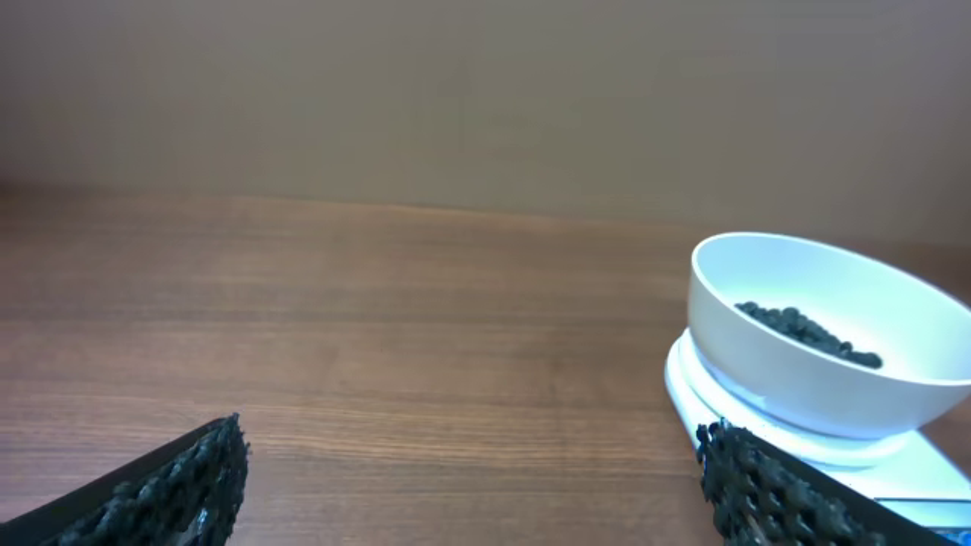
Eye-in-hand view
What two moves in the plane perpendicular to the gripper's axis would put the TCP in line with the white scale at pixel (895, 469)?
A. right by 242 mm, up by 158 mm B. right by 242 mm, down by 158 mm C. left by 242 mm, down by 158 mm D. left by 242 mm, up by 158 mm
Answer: B. right by 242 mm, down by 158 mm
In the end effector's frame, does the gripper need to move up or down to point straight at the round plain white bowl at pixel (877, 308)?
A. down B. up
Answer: A. down
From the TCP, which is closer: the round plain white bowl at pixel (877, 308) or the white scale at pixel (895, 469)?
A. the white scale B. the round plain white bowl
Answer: A. the white scale
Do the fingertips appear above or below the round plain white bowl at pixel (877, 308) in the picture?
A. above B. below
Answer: B. below
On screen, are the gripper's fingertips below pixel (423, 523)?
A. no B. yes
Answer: A. no
